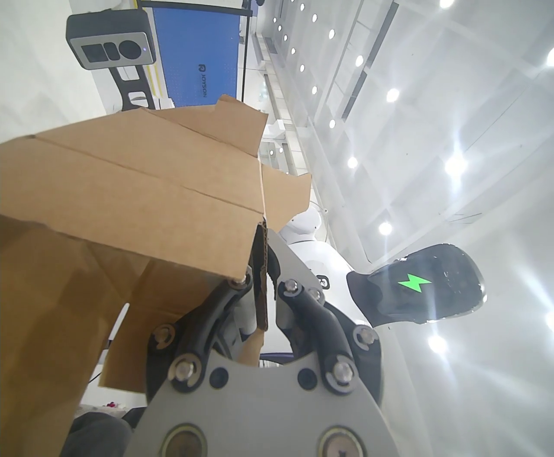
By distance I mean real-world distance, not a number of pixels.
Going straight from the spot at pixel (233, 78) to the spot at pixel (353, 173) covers 3.66 m.
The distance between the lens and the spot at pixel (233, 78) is 2.63 m.
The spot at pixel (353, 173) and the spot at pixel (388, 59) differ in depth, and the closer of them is the spot at pixel (388, 59).
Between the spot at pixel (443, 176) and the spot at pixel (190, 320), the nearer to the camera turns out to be the spot at pixel (190, 320).
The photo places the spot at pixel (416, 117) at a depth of 3.61 m.
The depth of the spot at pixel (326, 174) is 5.79 m.
